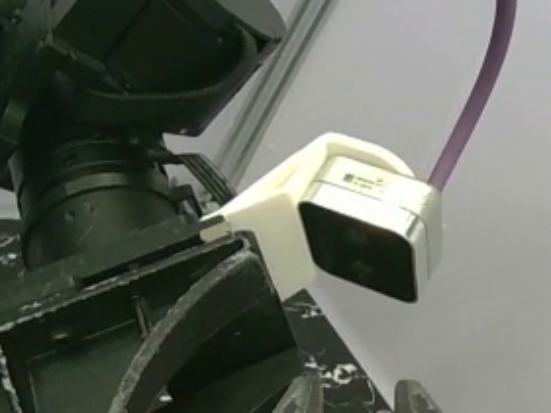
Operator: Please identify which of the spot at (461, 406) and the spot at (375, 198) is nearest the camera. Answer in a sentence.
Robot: Of the spot at (461, 406) and the spot at (375, 198), the camera is closer to the spot at (375, 198).
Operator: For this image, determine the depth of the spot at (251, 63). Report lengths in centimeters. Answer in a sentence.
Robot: The camera depth at the spot at (251, 63) is 28.8 centimeters.
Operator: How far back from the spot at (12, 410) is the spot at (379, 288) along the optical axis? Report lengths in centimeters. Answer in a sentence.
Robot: Measured from the camera, the spot at (379, 288) sits behind the spot at (12, 410) by 4.4 centimeters.
